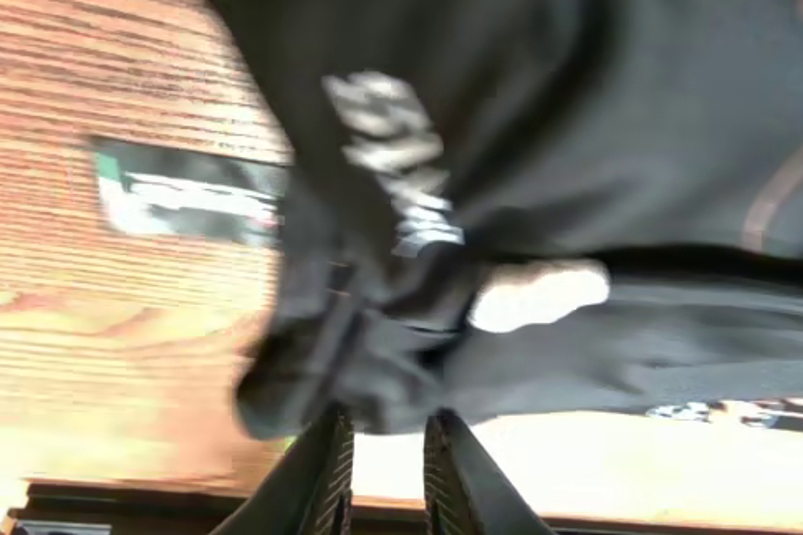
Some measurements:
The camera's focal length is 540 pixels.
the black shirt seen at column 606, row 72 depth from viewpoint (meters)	0.104
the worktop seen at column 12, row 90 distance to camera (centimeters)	11.2
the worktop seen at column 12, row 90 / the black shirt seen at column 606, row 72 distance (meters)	0.122
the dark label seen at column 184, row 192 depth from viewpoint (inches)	5.3
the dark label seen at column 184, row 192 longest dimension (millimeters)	43
